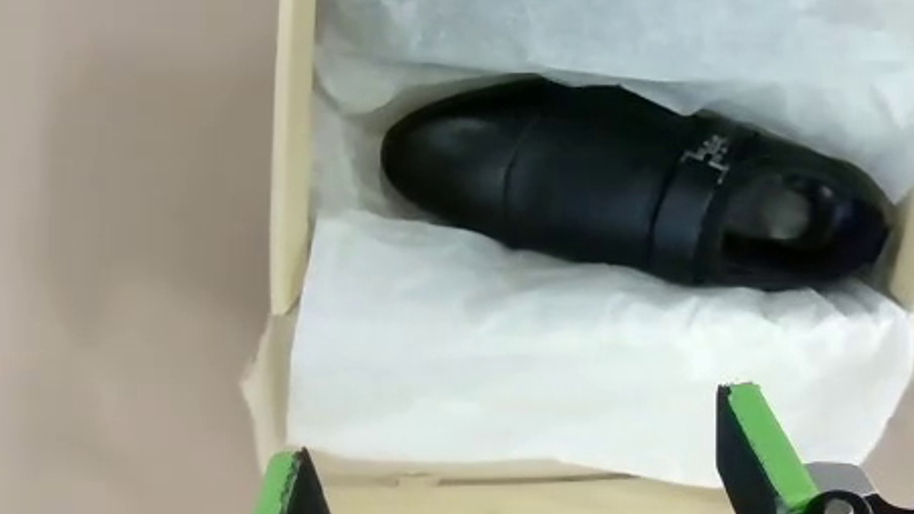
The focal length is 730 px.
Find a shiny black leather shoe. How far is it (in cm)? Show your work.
Pixel: (593, 175)
Endpoints: (620, 264), (654, 103)
Apparent size = sqrt((654 - 620)**2 + (264 - 103)**2) = 165 px
Actual size ~ 7.9 cm
Depth = focal length * actual size / apparent size = 730 * 7.9 / 165 = 35.0 cm
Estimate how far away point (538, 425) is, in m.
0.38
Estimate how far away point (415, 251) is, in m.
0.32
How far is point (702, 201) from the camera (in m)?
0.32
